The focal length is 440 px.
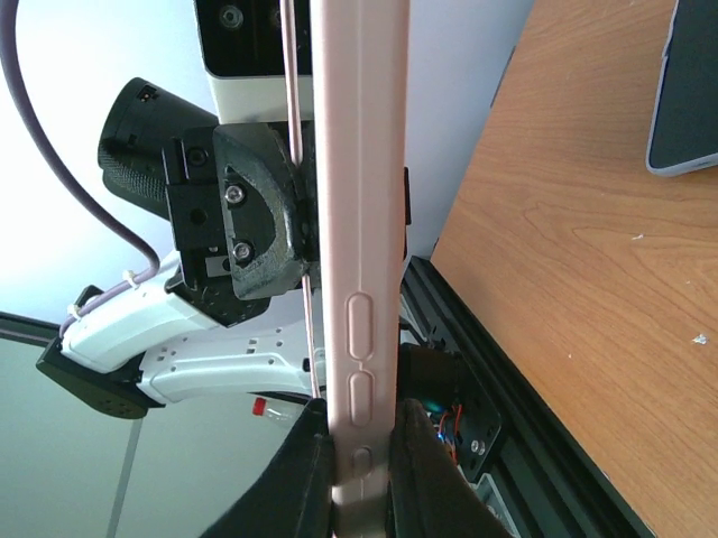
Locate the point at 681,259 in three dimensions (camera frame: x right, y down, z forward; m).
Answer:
(0.184, -0.004, 0.247)

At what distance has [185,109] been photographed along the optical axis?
237 mm

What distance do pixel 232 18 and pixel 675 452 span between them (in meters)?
0.283

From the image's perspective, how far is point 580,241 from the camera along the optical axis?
336 millimetres

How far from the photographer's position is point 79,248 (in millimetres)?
649

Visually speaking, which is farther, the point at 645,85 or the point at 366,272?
the point at 645,85

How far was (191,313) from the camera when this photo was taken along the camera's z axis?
341mm

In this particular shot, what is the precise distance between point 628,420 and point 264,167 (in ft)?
0.826

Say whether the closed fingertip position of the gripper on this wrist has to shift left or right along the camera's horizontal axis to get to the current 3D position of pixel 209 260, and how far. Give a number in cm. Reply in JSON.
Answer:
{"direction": "left", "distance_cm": 6.5}

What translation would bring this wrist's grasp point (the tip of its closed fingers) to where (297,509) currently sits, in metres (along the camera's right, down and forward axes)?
(-0.009, -0.003, -0.043)

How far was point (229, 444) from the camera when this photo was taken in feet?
2.722

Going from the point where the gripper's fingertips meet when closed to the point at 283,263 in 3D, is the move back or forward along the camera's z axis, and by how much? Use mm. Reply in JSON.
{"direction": "forward", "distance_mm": 22}

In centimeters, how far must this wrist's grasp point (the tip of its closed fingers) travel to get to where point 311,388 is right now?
31.5

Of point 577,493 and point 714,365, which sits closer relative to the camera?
point 714,365

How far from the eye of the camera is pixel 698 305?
0.230 metres

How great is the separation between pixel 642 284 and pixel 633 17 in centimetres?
23.1

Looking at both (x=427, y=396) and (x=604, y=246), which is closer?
(x=604, y=246)

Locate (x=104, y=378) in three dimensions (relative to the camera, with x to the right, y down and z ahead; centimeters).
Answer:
(-24.5, 10.8, 42.0)

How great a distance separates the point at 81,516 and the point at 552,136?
1.045 metres

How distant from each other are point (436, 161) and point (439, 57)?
148 millimetres

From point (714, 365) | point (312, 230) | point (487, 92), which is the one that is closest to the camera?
point (312, 230)

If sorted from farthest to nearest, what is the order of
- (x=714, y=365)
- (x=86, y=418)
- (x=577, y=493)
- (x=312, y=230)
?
1. (x=86, y=418)
2. (x=577, y=493)
3. (x=714, y=365)
4. (x=312, y=230)

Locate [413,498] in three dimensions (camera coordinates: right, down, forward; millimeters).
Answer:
(7, 30, 57)

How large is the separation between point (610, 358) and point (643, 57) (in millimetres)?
226

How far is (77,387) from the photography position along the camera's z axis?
413 millimetres

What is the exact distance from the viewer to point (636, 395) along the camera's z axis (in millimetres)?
251

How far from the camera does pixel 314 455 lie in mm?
66
